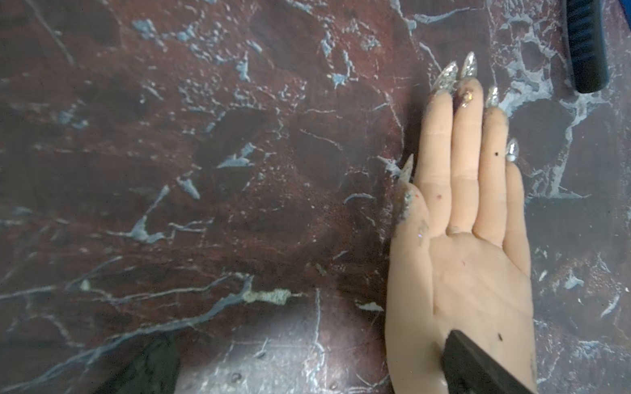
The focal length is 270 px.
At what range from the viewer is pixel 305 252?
0.124 meters

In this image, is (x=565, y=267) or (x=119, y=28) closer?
(x=119, y=28)

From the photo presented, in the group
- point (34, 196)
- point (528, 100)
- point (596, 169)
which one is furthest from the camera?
point (596, 169)

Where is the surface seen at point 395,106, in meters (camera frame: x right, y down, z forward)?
(0.043, -0.045, 0.145)

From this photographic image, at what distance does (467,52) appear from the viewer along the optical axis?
16.6 cm

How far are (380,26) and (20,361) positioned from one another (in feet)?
0.632

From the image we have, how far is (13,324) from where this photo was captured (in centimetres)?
8.4

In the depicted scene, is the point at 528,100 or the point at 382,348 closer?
the point at 382,348

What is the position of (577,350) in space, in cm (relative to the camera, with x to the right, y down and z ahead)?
(19.9, 10.9, 21.5)

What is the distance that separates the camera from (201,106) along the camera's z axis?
0.106 m

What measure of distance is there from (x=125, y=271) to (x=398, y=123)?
137mm

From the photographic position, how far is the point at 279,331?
12.0 cm

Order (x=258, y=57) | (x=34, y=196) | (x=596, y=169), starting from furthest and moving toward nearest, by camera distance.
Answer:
(x=596, y=169)
(x=258, y=57)
(x=34, y=196)

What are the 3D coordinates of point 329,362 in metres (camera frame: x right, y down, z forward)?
(0.006, 0.072, 0.129)

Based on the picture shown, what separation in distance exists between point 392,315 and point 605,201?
0.248 m

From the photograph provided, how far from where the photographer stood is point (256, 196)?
11.5 cm

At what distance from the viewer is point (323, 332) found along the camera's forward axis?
128mm

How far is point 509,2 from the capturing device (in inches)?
7.17

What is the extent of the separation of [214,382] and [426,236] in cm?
10.2

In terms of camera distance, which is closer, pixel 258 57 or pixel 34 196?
pixel 34 196

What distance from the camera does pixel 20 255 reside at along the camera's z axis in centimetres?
8.5

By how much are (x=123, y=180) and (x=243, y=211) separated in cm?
4.4

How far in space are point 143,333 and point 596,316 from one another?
318 mm
